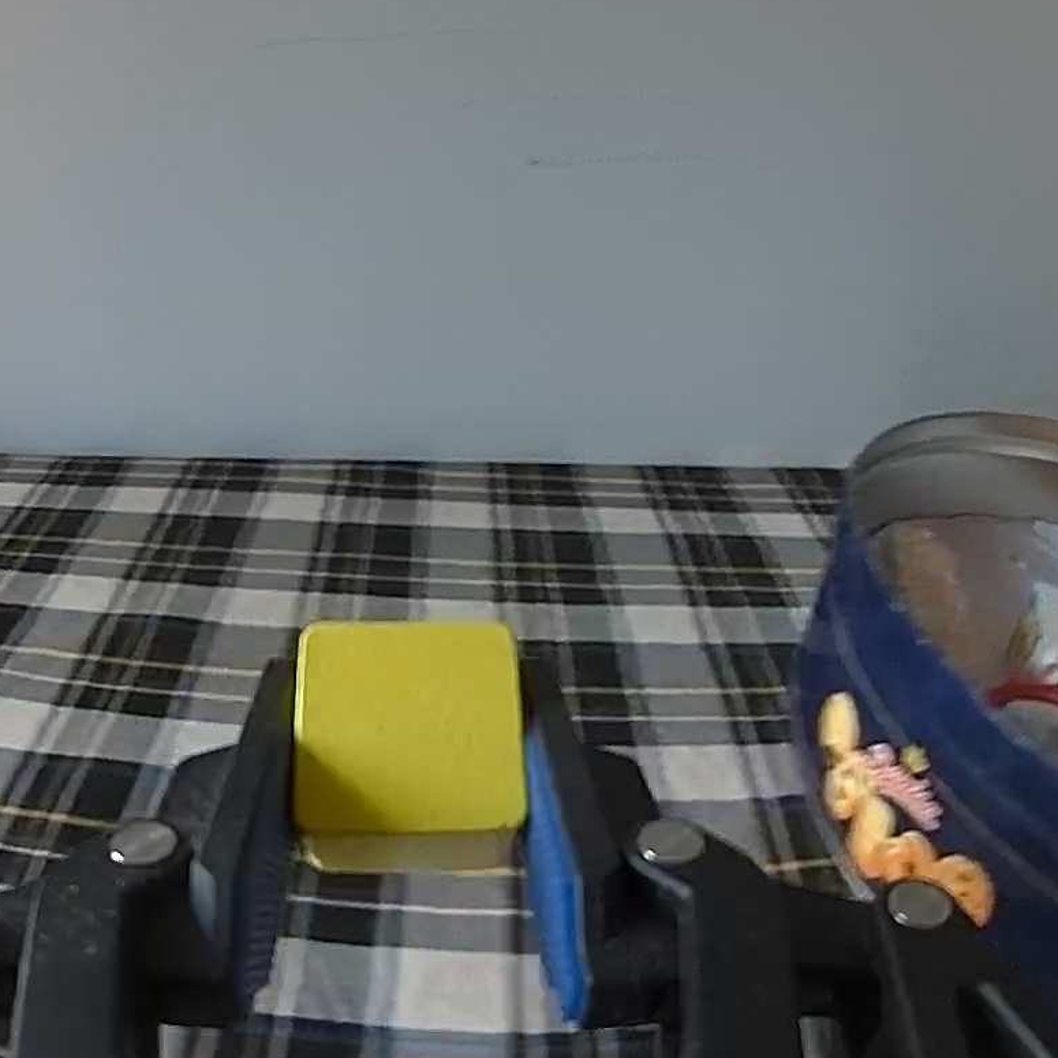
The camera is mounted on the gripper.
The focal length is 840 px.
the yellow block located at (403, 710) est. width (centimeters) = 3
